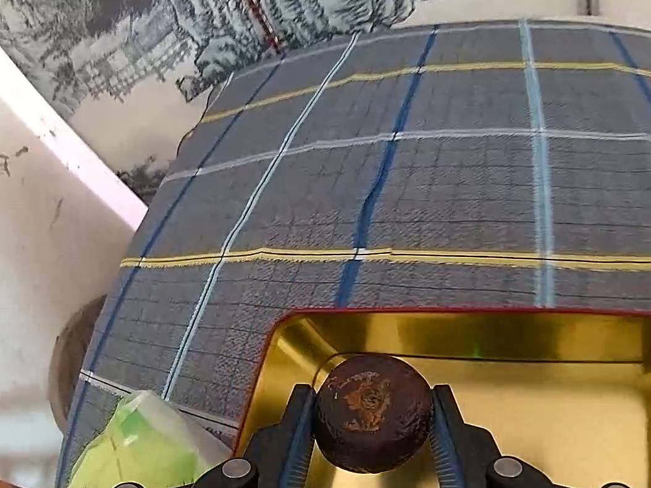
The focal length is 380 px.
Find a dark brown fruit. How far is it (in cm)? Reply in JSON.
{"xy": [373, 415], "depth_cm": 10.3}
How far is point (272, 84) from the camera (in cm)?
39.5
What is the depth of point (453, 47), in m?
0.32
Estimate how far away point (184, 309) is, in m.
0.24
